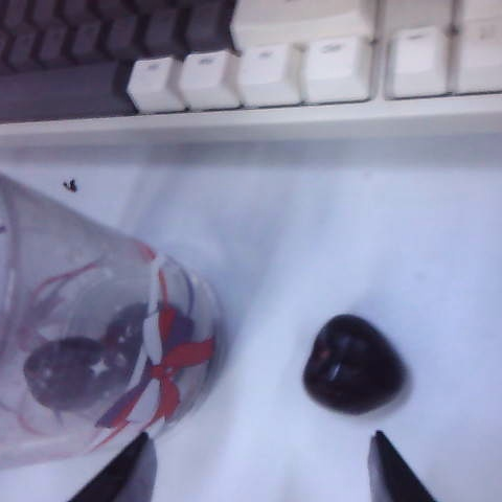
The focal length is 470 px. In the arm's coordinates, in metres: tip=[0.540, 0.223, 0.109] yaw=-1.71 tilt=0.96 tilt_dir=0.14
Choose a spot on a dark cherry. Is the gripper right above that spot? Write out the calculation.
Dark cherry: at (354, 373)
Spot straight below the gripper: (356, 433)
Error right in the image: about 0.005 m
Error up in the image: about 0.017 m
Image right, in the arm's axes = (cos(yaw), sin(yaw)) = (cos(-1.71), sin(-1.71)) = (-0.139, -0.990)
Image up, in the arm's axes = (-sin(yaw), cos(yaw)) = (0.990, -0.139)
Move = error right * image right + error up * image up = 0.005 * (-0.139, -0.990) + 0.017 * (0.990, -0.139) = (0.016, -0.007) m
New position = tip + move = (0.540, 0.223) + (0.016, -0.007) = (0.556, 0.216) m
Length of the move = sqrt(0.016^2 + (-0.007)^2) = 0.017 m
Lined up (within 0.02 m)? 0.017 < 0.02, so yes
